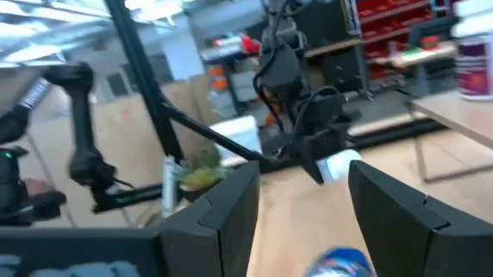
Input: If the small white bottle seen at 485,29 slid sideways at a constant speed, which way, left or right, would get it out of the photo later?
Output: Left
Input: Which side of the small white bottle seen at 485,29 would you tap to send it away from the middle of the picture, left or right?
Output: Left
